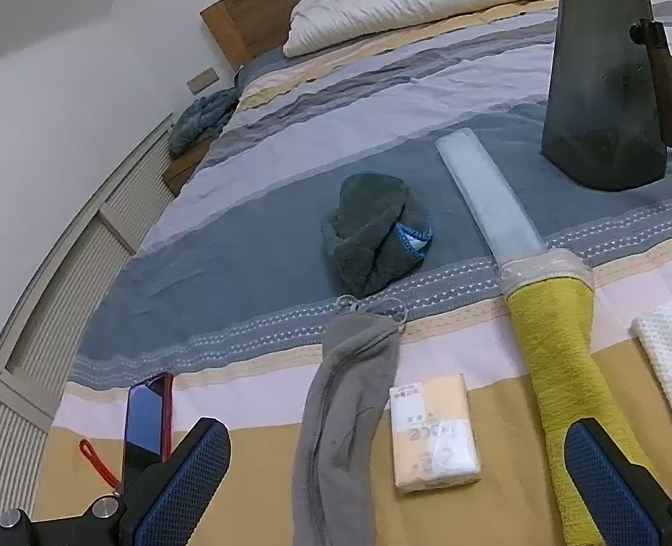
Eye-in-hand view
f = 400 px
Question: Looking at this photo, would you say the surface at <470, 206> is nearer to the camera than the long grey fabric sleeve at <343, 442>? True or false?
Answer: false

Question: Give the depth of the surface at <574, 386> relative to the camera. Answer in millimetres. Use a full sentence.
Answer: Along the camera's viewing axis, the surface at <574, 386> is 194 mm out.

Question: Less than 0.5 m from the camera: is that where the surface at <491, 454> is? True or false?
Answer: true

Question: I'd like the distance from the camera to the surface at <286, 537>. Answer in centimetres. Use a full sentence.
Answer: From the viewpoint of this photo, the surface at <286, 537> is 24.7 cm away.

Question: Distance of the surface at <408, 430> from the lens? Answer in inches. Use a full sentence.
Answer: The distance between the lens and the surface at <408, 430> is 9.4 in.

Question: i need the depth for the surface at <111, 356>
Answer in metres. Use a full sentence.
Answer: Looking through the camera, the surface at <111, 356> is about 0.529 m away.

